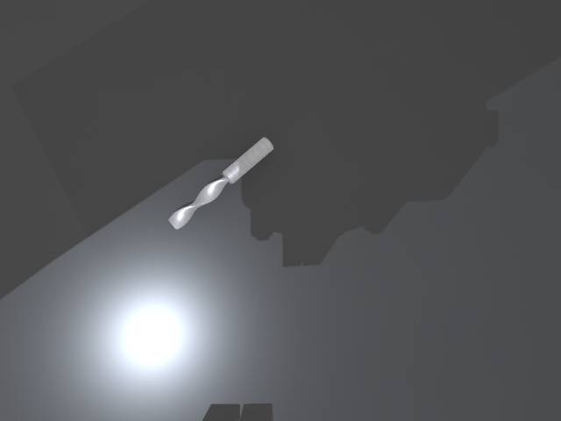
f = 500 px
How long would a straight line from the point at (463,63) to the point at (299,154) be in m? Leave out the unit. -> 0.118
How long would a straight line from the point at (387,28) to the point at (253,113) be in m? Leave out the unit. -> 0.098
How long would a straight line from the point at (19,68) to the point at (100,285) be in m? Leave out the unit. -> 0.127
